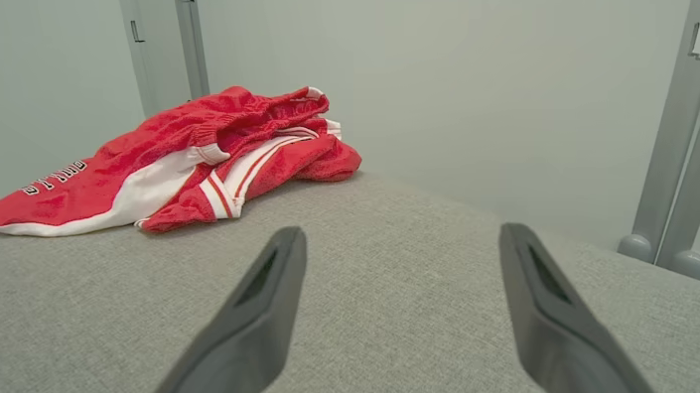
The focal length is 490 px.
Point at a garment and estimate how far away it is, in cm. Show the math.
Pixel: (237, 141)
Edges: (4, 233), (324, 119)
Size in pixels = √((324 − 4)² + (233 − 119)²) = 340 px
Physical size ≈ 29.8 cm
Depth = focal length × physical size ÷ size in pixels = 490 × 29.8 ÷ 340 = 42.9 cm
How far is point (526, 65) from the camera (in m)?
0.655
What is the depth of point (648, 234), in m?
0.623
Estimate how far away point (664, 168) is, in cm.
58.5
